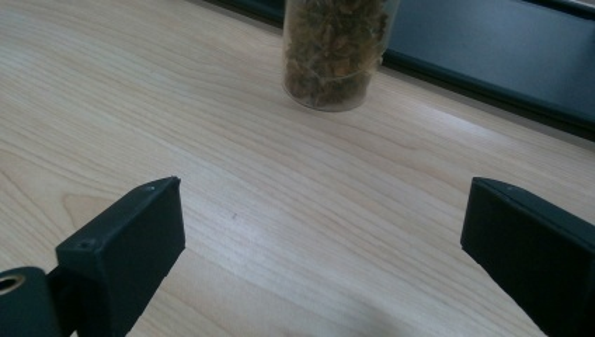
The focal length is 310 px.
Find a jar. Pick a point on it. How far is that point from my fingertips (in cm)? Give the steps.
Where the fingertips would meet: at (321, 186), depth ~ 11.2 cm
Jar: at (336, 30), depth ~ 16.2 cm
Forward = object depth - fingertip depth = 16.2 - 11.2 = 5.0 cm
Right of the fingertips ~ 1.2 cm
Down from the fingertips ~ -8.0 cm
Total distance = sqrt(forward**2 + right**2 + down**2) = sqrt(5.0**2 + 1.2**2 + (-8.0)**2) = 9.5 cm
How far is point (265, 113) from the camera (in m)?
0.20
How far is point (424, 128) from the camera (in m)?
0.20
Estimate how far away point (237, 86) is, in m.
0.21
